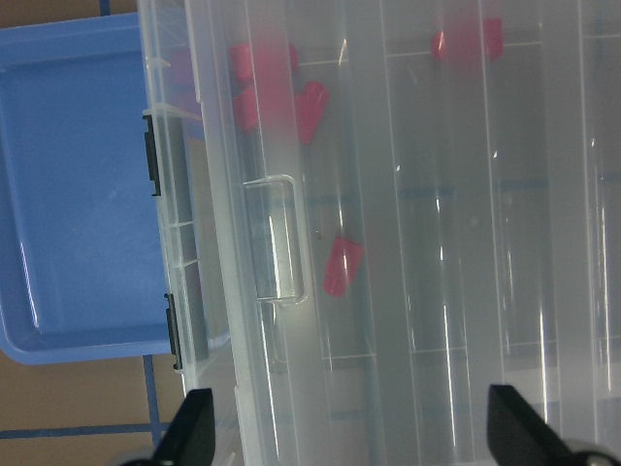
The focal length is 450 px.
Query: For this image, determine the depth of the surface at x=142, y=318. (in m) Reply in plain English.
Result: The surface at x=142, y=318 sits 0.485 m from the camera.
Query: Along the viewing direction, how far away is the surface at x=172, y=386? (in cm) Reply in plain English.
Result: The surface at x=172, y=386 sits 49.6 cm from the camera.
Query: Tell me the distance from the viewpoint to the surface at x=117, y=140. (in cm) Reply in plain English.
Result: Measured from the camera, the surface at x=117, y=140 is 46.4 cm away.
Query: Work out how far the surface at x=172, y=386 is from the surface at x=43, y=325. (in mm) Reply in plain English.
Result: The estimated distance from the surface at x=43, y=325 to the surface at x=172, y=386 is 155 mm.
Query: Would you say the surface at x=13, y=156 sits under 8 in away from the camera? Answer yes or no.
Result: no
